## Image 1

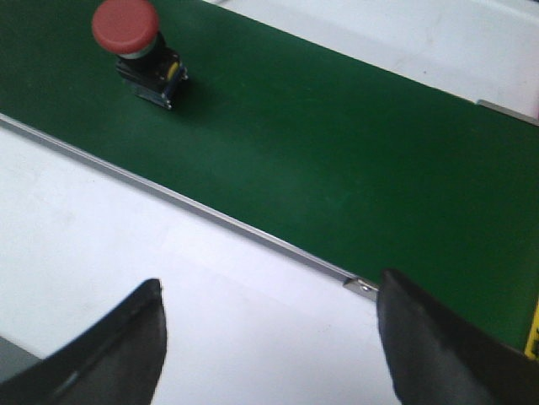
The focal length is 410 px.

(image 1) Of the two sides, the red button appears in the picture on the left.
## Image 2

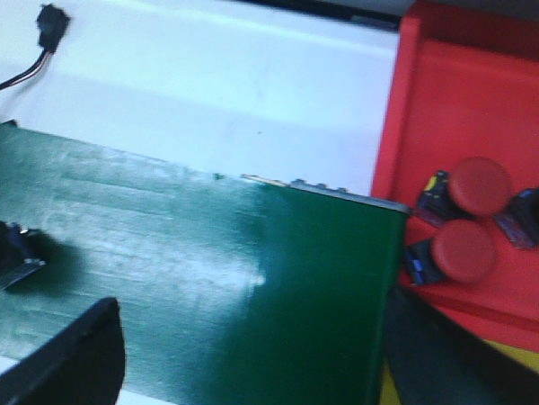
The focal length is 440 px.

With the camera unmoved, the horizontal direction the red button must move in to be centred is left.
